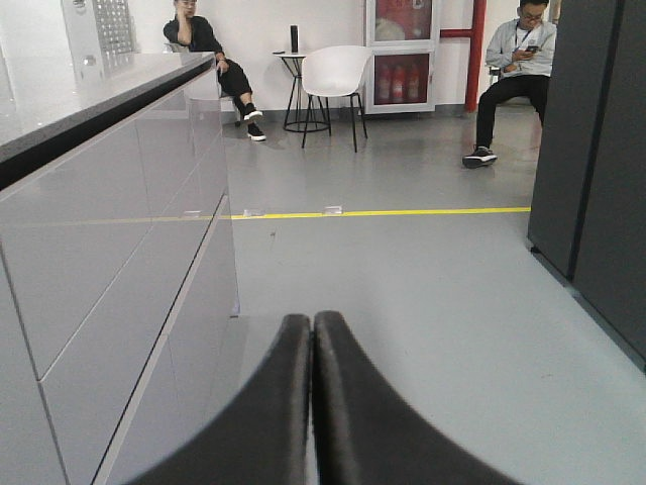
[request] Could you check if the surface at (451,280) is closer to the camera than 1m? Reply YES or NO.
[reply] NO
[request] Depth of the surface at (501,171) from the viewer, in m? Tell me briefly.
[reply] Estimated at 3.34m.
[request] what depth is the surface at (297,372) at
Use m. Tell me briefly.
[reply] 0.09m from the camera.
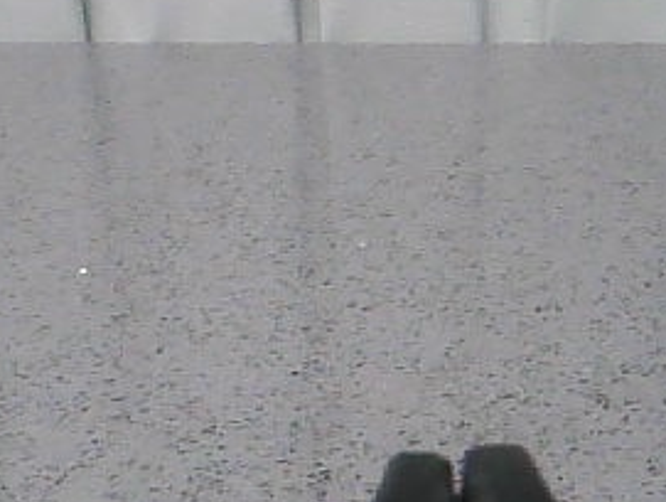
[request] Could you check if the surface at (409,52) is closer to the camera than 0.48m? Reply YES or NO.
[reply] NO
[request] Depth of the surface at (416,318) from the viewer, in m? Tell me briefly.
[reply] Estimated at 0.40m.
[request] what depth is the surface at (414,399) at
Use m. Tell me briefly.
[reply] 0.35m from the camera.
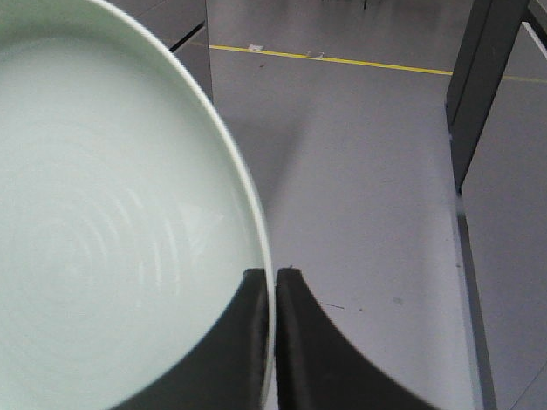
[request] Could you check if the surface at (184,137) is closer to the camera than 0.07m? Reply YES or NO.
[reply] NO
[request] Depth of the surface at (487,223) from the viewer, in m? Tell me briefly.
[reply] Estimated at 1.34m.
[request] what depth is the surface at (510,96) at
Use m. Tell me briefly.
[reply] 1.30m from the camera.
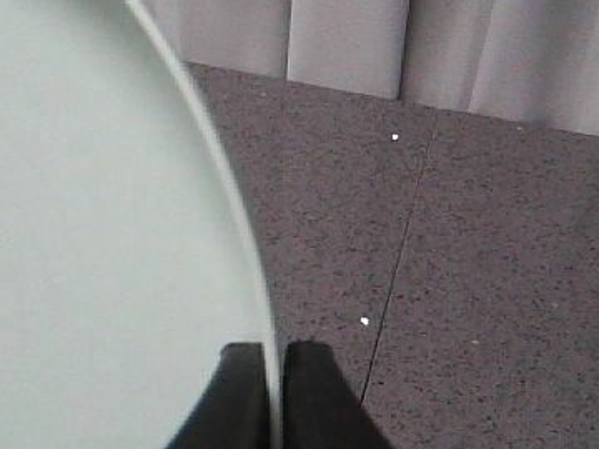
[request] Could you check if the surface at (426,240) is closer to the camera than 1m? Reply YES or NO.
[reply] YES
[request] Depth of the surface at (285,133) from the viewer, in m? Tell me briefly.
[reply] Estimated at 0.59m.
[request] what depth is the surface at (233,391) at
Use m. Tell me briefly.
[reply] 0.10m from the camera.
